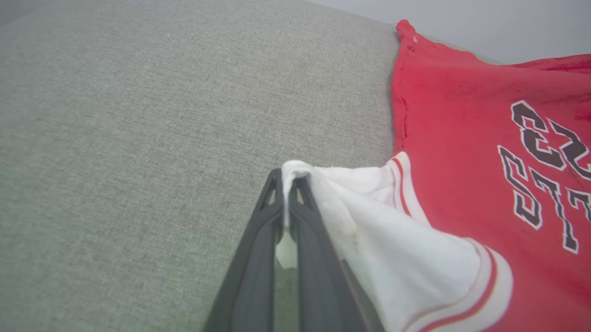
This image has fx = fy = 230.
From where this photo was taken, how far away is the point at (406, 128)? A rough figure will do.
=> It's about 18cm away.
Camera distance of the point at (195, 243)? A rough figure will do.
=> Close to 12cm.
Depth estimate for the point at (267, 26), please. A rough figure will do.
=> About 25cm from the camera.
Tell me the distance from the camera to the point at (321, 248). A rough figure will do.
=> About 7cm from the camera.
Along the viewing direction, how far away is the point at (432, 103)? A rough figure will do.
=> I'd say 21cm.
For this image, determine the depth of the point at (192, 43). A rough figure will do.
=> Roughly 21cm.
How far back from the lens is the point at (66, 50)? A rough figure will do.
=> 19cm or so.
